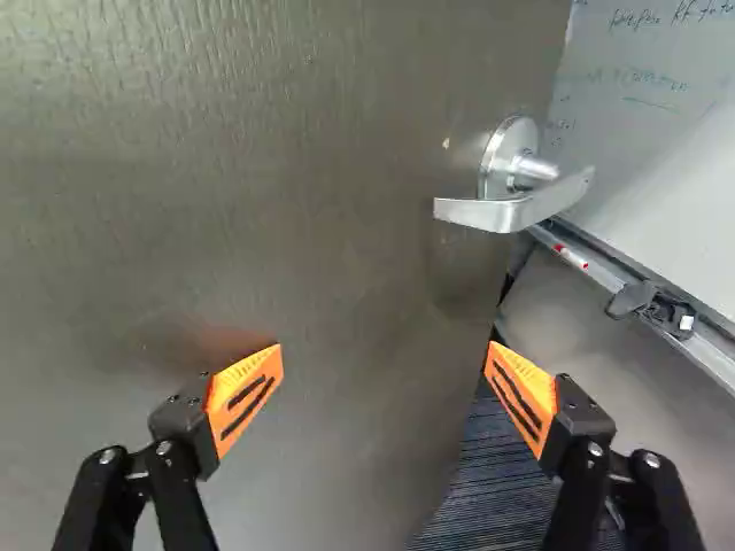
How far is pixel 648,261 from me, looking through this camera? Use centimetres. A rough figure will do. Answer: 61 cm.
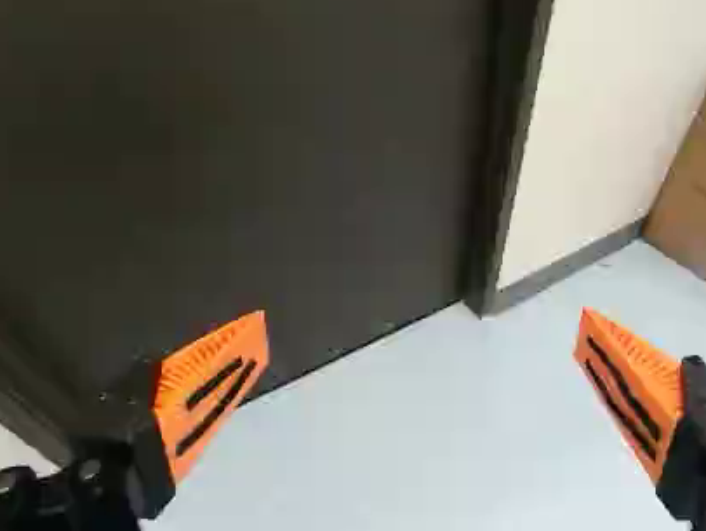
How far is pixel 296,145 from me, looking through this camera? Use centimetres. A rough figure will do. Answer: 70 cm.
